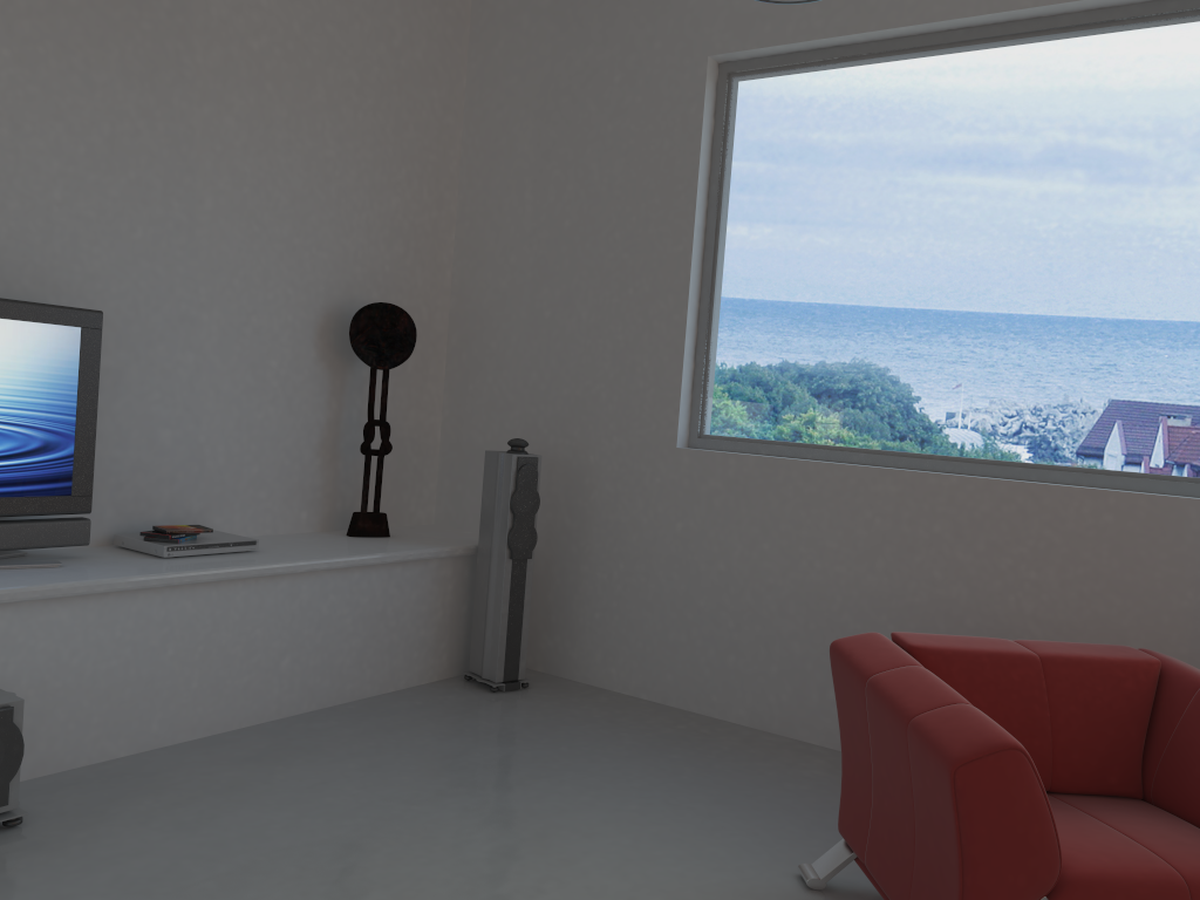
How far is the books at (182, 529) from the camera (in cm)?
418.0
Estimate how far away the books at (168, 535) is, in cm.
414.1
